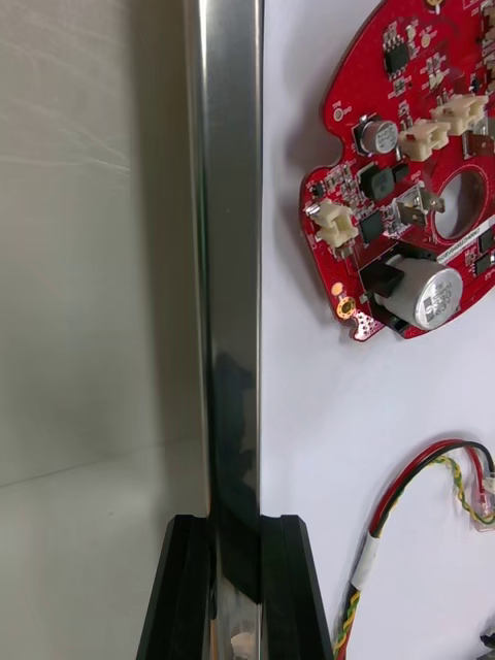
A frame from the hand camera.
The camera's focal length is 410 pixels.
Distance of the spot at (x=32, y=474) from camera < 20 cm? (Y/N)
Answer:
Y
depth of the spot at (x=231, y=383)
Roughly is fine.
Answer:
The camera is separated from the spot at (x=231, y=383) by 8 cm.
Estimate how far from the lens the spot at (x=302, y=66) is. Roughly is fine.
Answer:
From the lens, the spot at (x=302, y=66) is about 11 cm away.
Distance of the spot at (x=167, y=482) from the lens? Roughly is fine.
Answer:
Relative to the camera, the spot at (x=167, y=482) sits at a depth of 12 cm.
